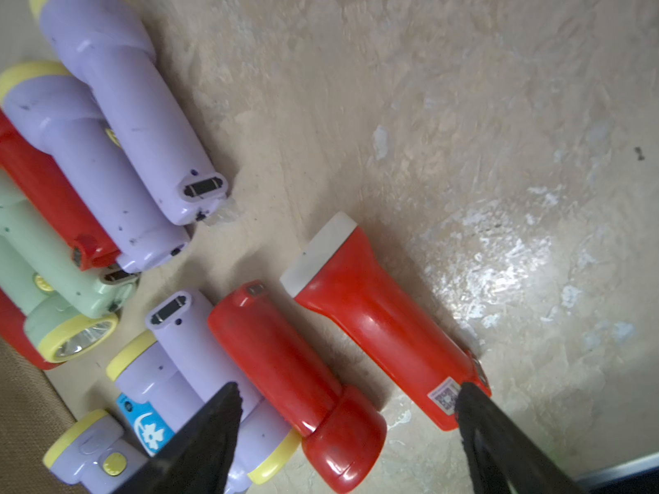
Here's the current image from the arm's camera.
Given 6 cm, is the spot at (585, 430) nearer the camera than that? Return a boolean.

False

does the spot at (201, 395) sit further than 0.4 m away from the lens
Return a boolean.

False

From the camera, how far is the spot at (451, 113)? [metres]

Roughly 0.133 m.

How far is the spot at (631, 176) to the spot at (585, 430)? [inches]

5.1 in or so.

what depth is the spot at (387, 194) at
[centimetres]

I'd estimate 15.2 cm.

